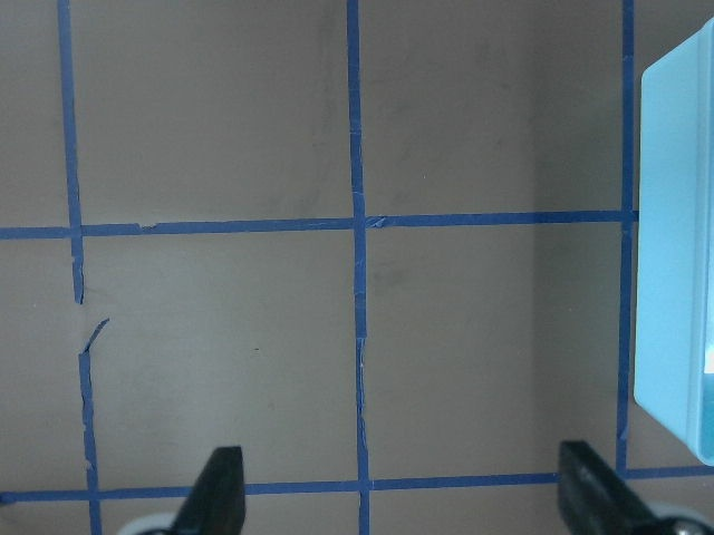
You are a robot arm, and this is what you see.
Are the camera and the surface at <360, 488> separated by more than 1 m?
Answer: nope
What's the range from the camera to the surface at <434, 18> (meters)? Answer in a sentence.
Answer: By my estimate, the surface at <434, 18> is 0.440 m from the camera.
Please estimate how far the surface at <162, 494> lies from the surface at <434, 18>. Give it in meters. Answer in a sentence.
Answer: A straight line from the surface at <162, 494> to the surface at <434, 18> would be 0.488 m long.
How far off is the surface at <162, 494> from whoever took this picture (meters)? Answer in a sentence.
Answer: The z-distance from the camera to the surface at <162, 494> is 0.476 m.
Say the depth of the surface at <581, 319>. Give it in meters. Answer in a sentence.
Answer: Measured from the camera, the surface at <581, 319> is 0.468 m away.
